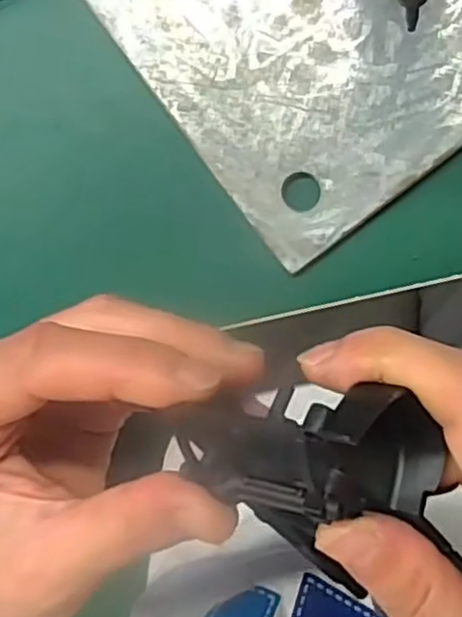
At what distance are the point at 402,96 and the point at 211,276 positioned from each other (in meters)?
0.12

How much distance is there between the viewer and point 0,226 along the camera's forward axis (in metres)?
0.37

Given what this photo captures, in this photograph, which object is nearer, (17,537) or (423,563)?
(423,563)

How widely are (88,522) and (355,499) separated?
73mm

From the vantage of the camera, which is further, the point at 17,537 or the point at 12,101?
the point at 12,101

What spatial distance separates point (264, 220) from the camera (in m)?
0.33

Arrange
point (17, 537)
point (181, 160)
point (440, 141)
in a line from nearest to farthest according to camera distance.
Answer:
point (17, 537) → point (440, 141) → point (181, 160)

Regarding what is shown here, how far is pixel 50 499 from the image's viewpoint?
0.23m

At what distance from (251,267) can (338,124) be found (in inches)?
3.10

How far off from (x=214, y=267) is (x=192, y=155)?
0.177 feet

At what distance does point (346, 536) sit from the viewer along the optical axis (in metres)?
0.18

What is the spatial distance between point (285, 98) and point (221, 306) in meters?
0.10

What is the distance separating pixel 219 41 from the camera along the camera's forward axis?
1.061 feet

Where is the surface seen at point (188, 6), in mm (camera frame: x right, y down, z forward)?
(-20, -143, 325)

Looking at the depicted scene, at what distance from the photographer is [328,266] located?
0.33m

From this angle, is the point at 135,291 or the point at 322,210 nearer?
the point at 322,210

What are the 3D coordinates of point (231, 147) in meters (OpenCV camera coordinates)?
(0.000, -0.076, 0.329)

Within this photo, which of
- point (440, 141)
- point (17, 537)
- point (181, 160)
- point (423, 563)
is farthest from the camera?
point (181, 160)

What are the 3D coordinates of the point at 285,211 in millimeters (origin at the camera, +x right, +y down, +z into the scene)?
(26, -46, 327)

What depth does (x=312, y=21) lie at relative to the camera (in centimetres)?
31.2

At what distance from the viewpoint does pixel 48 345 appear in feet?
0.63

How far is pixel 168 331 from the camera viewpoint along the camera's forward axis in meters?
0.21
